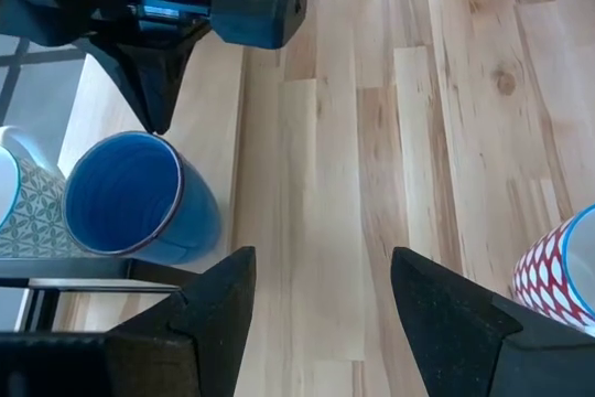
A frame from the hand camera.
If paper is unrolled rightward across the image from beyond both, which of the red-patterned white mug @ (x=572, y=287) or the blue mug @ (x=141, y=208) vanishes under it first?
the blue mug

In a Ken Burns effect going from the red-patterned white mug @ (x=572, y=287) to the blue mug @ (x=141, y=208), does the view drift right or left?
left

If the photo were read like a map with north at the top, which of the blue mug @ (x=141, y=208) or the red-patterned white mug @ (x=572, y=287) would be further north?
the blue mug

